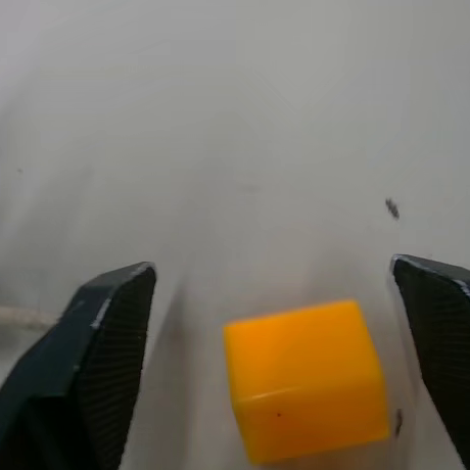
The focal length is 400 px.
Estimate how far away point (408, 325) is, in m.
0.103
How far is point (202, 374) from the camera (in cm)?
10.9
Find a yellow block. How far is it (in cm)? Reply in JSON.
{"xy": [307, 375], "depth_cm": 8.3}
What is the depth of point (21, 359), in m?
0.061
